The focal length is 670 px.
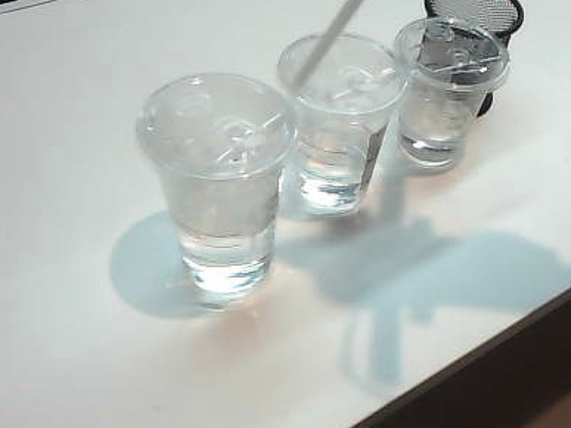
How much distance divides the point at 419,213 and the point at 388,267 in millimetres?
68

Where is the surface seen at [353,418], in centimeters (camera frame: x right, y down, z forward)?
(4.6, 13.9, 44.9)

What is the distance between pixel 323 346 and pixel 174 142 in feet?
0.604

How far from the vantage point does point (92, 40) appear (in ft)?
2.318

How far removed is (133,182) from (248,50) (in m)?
0.210

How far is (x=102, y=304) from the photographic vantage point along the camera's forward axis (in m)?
0.506

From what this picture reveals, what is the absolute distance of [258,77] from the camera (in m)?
0.680

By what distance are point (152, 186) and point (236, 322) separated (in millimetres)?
153

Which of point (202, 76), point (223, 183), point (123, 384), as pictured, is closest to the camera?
point (223, 183)

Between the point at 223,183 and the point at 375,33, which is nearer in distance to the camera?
the point at 223,183

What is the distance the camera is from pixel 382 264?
0.534m

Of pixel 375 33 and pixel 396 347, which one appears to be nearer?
pixel 396 347

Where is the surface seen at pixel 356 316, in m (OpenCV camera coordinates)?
(0.053, 0.078, 0.502)

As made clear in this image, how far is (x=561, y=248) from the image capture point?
0.549 meters

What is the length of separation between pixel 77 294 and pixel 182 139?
173 millimetres

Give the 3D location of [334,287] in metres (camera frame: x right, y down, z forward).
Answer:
(0.038, 0.057, 0.520)

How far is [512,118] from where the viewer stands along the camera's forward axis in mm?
655

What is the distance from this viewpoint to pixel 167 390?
46.2 centimetres

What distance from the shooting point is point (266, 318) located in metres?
0.501

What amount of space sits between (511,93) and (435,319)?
0.299m

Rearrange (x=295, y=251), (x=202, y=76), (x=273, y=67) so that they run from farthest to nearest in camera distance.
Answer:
1. (x=273, y=67)
2. (x=295, y=251)
3. (x=202, y=76)

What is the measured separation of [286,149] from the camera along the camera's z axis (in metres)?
0.403

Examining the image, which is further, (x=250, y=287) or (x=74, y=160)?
(x=74, y=160)
